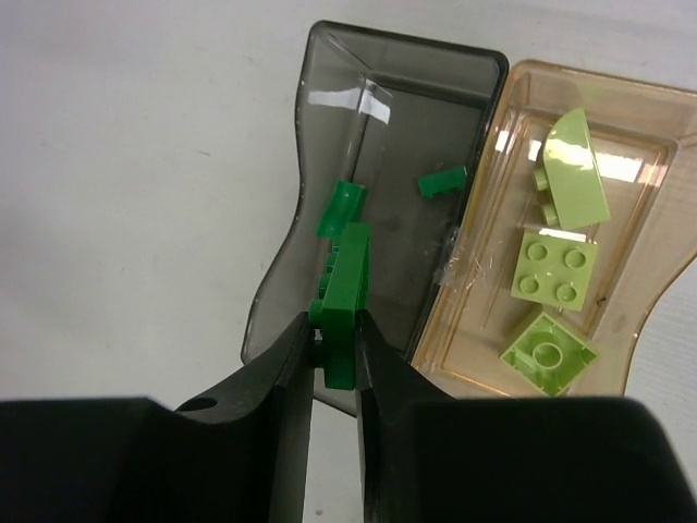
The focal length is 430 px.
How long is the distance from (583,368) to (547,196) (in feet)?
0.261

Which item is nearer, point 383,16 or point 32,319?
point 383,16

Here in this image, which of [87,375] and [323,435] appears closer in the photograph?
[323,435]

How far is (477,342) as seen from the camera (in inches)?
9.21

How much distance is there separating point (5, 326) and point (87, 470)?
1.497 ft

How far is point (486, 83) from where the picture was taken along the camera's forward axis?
6.44 inches

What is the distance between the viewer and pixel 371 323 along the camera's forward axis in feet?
0.430

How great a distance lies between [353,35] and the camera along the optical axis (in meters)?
0.167

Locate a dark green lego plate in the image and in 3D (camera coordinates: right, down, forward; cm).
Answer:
(345, 300), at (-0.1, 1.1, 12.9)

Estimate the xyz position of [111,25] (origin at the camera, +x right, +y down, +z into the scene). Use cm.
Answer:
(-16.0, -16.0, 28.5)

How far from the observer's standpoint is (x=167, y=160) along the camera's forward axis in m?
0.287

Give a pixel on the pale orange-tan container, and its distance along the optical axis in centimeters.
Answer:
(643, 218), 19.7 centimeters

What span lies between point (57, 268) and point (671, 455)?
40.7 cm

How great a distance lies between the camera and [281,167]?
25.8 cm

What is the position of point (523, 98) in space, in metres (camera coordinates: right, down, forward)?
(0.068, -0.066, 0.169)

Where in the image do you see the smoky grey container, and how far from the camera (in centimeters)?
(376, 142), 23.5 centimeters

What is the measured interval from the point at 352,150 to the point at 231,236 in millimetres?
99

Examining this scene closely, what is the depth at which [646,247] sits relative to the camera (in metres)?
0.198

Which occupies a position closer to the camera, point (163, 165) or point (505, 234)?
point (505, 234)

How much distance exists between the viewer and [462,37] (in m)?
0.212
